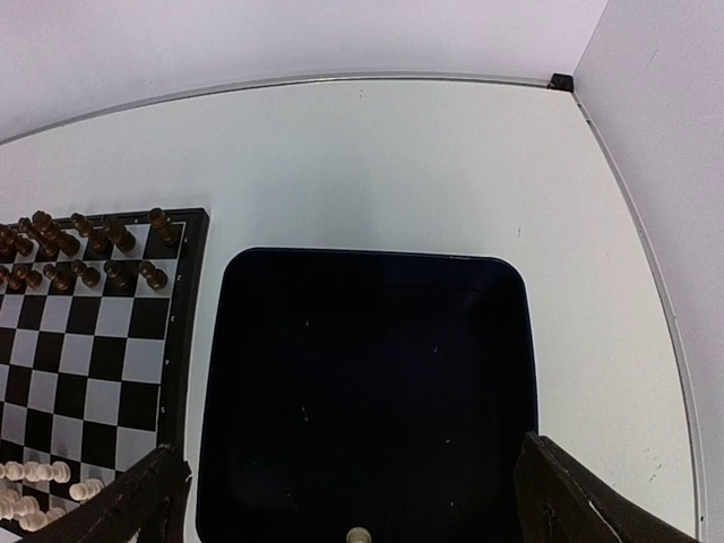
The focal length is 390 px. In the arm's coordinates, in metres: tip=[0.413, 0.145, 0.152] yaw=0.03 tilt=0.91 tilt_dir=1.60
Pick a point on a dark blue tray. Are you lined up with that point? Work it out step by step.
Dark blue tray: pixel (370, 396)
Spot straight below the gripper: (353, 456)
Offset right in the image ~ 0.011 m
Offset up in the image ~ 0.040 m
Image right, in the arm's axes = (cos(yaw), sin(yaw)) = (cos(0.03), sin(0.03)) = (1.000, 0.030)
Image up, in the arm's axes = (-sin(yaw), cos(yaw)) = (-0.030, 1.000)
Move = offset right * image right + offset up * image up = 0.011 * (1.000, 0.030) + 0.040 * (-0.030, 1.000) = (0.010, 0.040) m
New position = tip + move = (0.413, 0.145) + (0.010, 0.040) = (0.423, 0.185) m
Distance to move = sqrt(0.010**2 + 0.040**2) = 0.041 m
Lined up (within 0.02 m)? 0.041 >= 0.02, so no
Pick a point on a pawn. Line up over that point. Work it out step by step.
Pawn: pixel (154, 276)
Spot straight below the gripper: (353, 456)
Offset right in the image ~ -0.141 m
Offset up in the image ~ 0.115 m
Image right, in the arm's axes = (cos(yaw), sin(yaw)) = (cos(0.03), sin(0.03)) = (1.000, 0.030)
Image up, in the arm's axes = (-sin(yaw), cos(yaw)) = (-0.030, 1.000)
Move = offset right * image right + offset up * image up = -0.141 * (1.000, 0.030) + 0.115 * (-0.030, 1.000) = (-0.144, 0.111) m
New position = tip + move = (0.413, 0.145) + (-0.144, 0.111) = (0.269, 0.256) m
Distance to move = sqrt((-0.144)**2 + 0.111**2) = 0.182 m
Lined up before moving (within 0.02 m)? 0.182 >= 0.02, so no
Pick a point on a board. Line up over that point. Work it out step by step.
Board: pixel (94, 359)
Spot straight below the gripper: (353, 456)
Offset right in the image ~ -0.191 m
Offset up in the image ~ 0.055 m
Image right, in the arm's axes = (cos(yaw), sin(yaw)) = (cos(0.03), sin(0.03)) = (1.000, 0.030)
Image up, in the arm's axes = (-sin(yaw), cos(yaw)) = (-0.030, 1.000)
Move = offset right * image right + offset up * image up = -0.191 * (1.000, 0.030) + 0.055 * (-0.030, 1.000) = (-0.193, 0.049) m
New position = tip + move = (0.413, 0.145) + (-0.193, 0.049) = (0.220, 0.194) m
Distance to move = sqrt((-0.193)**2 + 0.049**2) = 0.199 m
Lined up before moving (within 0.02 m)? 0.199 >= 0.02, so no
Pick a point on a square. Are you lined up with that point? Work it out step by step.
Square: pixel (102, 393)
Spot straight below the gripper: (353, 456)
Offset right in the image ~ -0.180 m
Offset up in the image ~ 0.030 m
Image right, in the arm's axes = (cos(yaw), sin(yaw)) = (cos(0.03), sin(0.03)) = (1.000, 0.030)
Image up, in the arm's axes = (-sin(yaw), cos(yaw)) = (-0.030, 1.000)
Move = offset right * image right + offset up * image up = -0.180 * (1.000, 0.030) + 0.030 * (-0.030, 1.000) = (-0.181, 0.025) m
New position = tip + move = (0.413, 0.145) + (-0.181, 0.025) = (0.232, 0.170) m
Distance to move = sqrt((-0.181)**2 + 0.025**2) = 0.183 m
Lined up (within 0.02 m)? 0.183 >= 0.02, so no
